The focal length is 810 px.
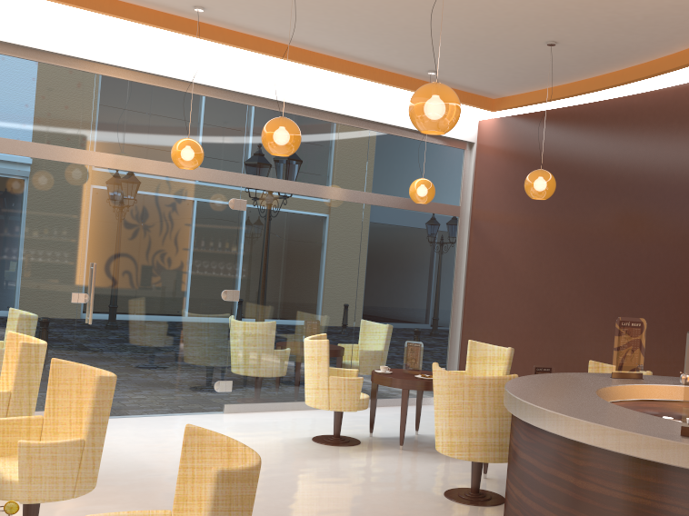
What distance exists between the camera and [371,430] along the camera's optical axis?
8.20 meters

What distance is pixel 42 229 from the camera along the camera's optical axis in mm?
7816

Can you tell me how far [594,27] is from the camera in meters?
7.08

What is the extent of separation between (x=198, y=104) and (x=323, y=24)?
5.58ft

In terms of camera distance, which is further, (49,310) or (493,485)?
(49,310)

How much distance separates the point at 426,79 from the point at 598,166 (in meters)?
2.25

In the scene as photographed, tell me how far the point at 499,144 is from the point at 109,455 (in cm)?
615

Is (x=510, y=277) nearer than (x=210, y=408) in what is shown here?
No

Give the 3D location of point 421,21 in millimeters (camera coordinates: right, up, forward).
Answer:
(703, 2162, 7377)

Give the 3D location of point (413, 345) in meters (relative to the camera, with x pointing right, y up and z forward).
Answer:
(0.70, -0.89, 8.14)

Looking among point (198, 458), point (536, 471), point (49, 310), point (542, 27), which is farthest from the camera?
point (49, 310)

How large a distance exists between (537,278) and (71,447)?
6.51 meters

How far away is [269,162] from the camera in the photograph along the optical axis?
9.11m

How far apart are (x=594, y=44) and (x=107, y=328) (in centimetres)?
549

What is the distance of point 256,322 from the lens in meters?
9.08

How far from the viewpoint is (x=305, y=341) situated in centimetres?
776

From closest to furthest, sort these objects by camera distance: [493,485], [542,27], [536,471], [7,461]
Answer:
[536,471]
[7,461]
[493,485]
[542,27]

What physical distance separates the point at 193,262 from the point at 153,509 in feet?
12.0

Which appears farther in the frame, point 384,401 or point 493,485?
point 384,401

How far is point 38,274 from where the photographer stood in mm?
7815

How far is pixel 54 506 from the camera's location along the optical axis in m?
5.32

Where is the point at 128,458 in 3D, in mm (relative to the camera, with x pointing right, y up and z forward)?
(-1767, -1645, 6686)

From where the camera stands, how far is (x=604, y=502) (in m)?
3.46
